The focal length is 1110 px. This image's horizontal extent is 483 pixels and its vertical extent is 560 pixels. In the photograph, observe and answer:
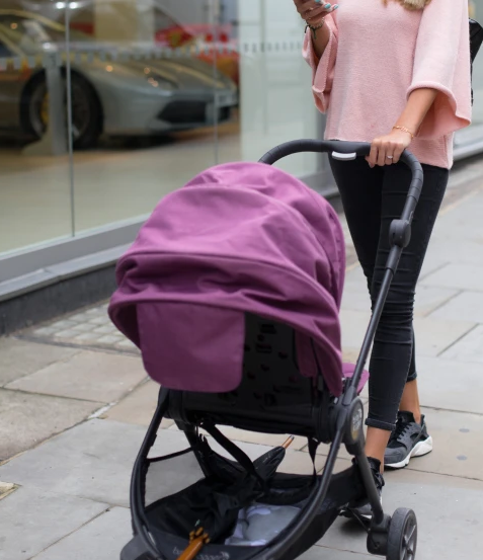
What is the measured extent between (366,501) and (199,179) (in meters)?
1.07

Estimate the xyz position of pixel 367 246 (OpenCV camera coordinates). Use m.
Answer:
(0.45, -0.12, 3.97)

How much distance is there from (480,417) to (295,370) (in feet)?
6.20

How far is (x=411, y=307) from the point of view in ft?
12.7

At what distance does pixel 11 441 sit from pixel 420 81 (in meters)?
2.18

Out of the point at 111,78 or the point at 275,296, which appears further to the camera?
the point at 111,78

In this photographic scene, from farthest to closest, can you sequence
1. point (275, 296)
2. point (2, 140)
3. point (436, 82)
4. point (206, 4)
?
1. point (206, 4)
2. point (2, 140)
3. point (436, 82)
4. point (275, 296)

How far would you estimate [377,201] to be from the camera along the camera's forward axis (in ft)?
12.7

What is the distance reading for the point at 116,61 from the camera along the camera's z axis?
7.60 m

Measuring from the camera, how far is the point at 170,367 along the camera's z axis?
2.73 metres

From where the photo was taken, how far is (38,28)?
676cm

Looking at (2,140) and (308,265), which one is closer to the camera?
(308,265)

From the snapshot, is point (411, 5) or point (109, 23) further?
point (109, 23)

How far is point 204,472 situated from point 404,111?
1.29 metres

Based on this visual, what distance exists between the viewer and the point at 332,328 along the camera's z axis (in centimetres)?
279

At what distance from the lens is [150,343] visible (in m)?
2.74

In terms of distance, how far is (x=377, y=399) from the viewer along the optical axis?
3791 mm

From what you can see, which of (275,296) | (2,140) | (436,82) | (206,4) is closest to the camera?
(275,296)

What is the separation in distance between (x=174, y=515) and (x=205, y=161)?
5376 millimetres

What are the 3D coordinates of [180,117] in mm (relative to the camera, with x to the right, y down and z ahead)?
(-439, -1172, 8090)

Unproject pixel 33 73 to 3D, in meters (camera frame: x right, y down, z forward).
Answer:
(-1.26, -1.25, 6.78)

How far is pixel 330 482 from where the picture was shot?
121 inches

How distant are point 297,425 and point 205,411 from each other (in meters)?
0.27
